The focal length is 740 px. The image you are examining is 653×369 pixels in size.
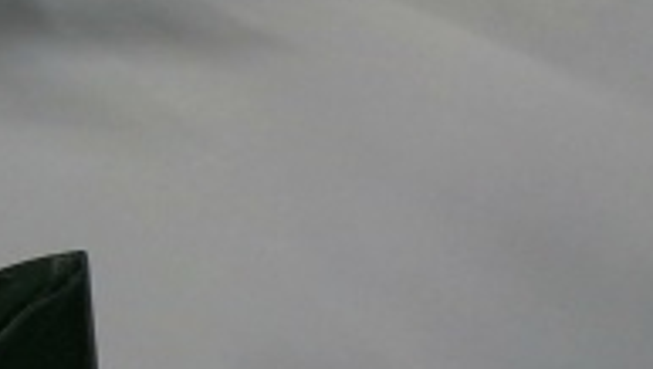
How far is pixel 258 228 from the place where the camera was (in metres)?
0.207

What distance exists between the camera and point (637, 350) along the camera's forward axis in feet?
0.496

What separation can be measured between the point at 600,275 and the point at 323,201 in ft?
0.256

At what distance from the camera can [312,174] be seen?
0.215m

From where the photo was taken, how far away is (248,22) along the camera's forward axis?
0.276m

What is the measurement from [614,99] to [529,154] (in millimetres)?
29

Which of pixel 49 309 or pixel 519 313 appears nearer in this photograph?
pixel 49 309

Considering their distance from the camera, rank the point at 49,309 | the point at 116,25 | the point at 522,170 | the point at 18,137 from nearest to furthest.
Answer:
the point at 49,309, the point at 522,170, the point at 18,137, the point at 116,25

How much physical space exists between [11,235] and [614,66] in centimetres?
19.0

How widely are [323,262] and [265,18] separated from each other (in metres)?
0.117

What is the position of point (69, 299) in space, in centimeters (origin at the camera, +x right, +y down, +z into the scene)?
(-2.8, 1.3, 8.1)

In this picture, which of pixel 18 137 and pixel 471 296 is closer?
pixel 471 296

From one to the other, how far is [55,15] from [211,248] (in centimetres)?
16.7

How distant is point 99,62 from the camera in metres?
0.289

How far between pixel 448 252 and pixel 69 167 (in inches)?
5.40

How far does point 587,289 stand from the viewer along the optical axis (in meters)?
0.164

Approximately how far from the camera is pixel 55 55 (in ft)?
0.986

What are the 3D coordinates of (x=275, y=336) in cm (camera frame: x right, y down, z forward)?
(-1.2, 3.8, 18.2)

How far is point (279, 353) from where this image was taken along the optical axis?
0.586 feet

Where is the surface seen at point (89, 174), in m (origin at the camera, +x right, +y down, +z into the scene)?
(-0.077, -0.003, 0.246)

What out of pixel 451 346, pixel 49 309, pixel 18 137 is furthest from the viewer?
pixel 18 137

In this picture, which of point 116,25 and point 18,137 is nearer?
point 18,137

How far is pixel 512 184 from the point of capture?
0.624 ft
